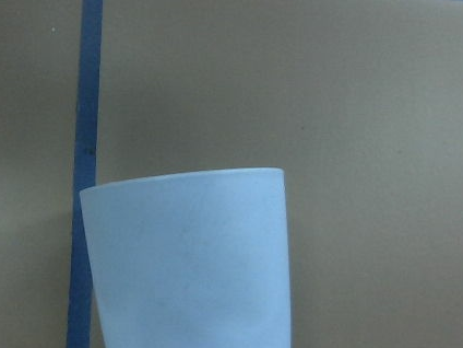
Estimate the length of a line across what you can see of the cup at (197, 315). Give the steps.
Physical span: about 7.3 cm
Edges: (100, 322), (291, 309)
Span in pixels = sqrt((291 - 100)^2 + (322 - 309)^2) = 191 px
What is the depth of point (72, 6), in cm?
24.8
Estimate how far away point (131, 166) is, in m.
0.24
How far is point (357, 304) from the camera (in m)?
0.25
